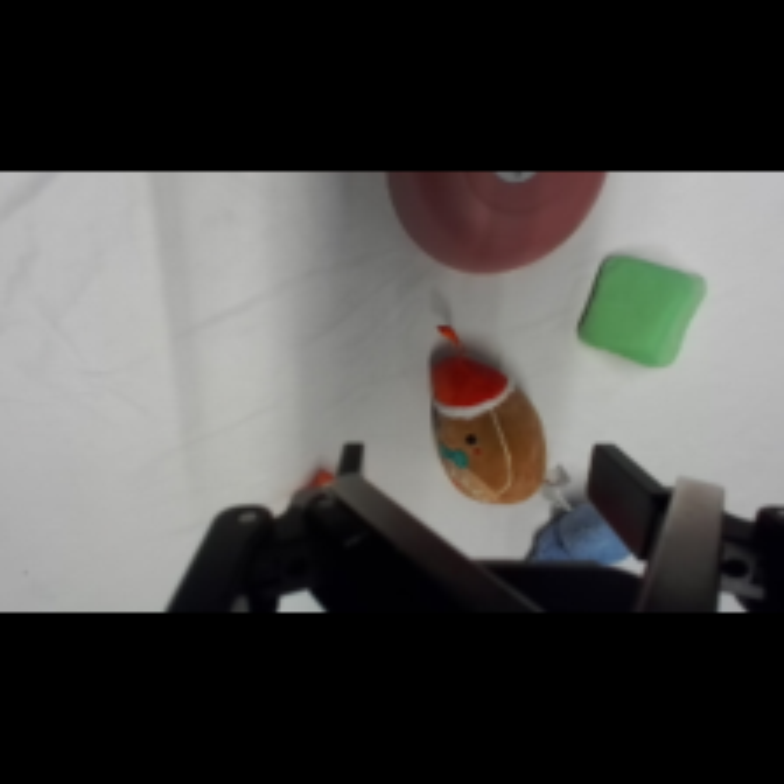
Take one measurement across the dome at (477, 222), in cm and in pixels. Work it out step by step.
Actual size: about 13.6 cm
Endpoints: (400, 222), (579, 222)
Apparent size = 579 - 400 = 179 px
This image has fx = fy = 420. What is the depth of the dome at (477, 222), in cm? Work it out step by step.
Depth = focal length * actual size / apparent size = 420 * 13.6 / 179 = 31.9 cm
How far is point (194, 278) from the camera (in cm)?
35.4
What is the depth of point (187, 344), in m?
0.372
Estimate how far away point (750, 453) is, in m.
0.449
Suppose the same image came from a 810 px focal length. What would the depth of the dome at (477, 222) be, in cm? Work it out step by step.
Depth = focal length * actual size / apparent size = 810 * 13.6 / 179 = 61.5 cm
